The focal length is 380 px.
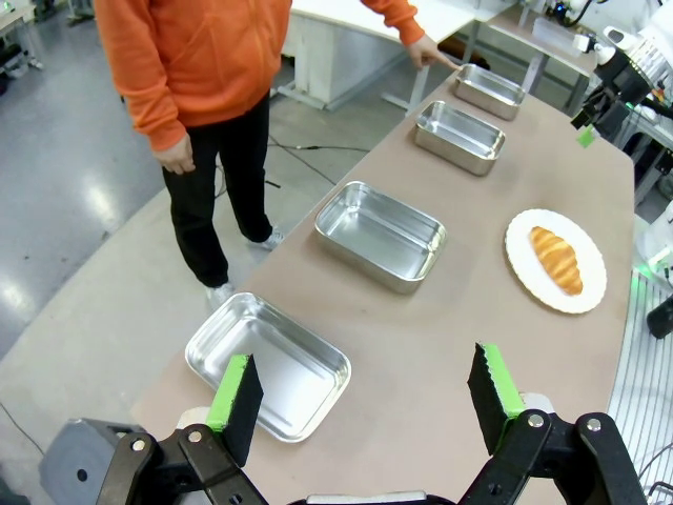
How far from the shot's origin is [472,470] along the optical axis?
421 millimetres

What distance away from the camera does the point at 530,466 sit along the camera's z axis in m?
0.073

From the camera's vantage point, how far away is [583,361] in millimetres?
515

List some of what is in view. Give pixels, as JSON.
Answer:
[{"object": "container", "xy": [491, 88]}]

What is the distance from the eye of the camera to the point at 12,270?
145.9 cm

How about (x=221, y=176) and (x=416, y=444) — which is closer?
(x=416, y=444)

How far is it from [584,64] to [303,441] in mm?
1854

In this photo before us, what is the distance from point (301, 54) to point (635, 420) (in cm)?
228.0

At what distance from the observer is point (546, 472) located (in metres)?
0.086

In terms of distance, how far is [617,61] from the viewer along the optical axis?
0.406 meters

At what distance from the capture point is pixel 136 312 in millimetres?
1445

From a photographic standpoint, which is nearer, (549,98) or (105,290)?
(105,290)

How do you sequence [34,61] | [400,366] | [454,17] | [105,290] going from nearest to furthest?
[400,366] → [454,17] → [105,290] → [34,61]

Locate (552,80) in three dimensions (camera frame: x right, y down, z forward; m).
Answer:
(1.957, -1.607, 2.800)

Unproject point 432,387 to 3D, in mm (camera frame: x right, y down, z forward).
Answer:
(130, 175, 485)

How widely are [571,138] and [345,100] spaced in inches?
67.15

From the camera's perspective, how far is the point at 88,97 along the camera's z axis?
7.440 feet

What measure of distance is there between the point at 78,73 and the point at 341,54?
236.0 centimetres
